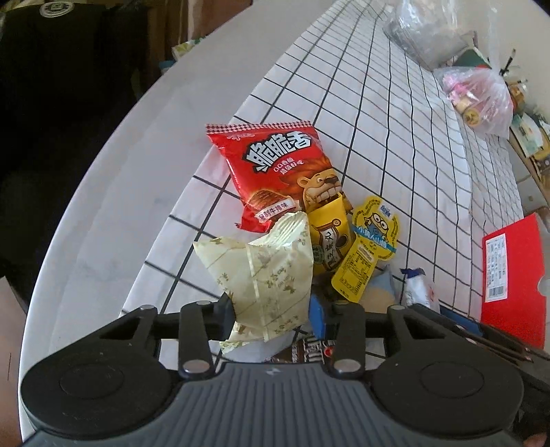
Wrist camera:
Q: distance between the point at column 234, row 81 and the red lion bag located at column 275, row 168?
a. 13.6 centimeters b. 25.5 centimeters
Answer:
a
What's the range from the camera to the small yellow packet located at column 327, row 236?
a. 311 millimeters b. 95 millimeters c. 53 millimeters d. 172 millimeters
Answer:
d
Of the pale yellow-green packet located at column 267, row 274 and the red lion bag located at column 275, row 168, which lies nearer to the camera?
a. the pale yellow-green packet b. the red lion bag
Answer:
a
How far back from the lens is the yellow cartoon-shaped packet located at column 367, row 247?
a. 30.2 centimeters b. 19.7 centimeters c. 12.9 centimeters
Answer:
b
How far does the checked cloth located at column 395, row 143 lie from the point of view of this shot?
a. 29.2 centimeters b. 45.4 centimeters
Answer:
a
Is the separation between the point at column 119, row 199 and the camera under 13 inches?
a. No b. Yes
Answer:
b
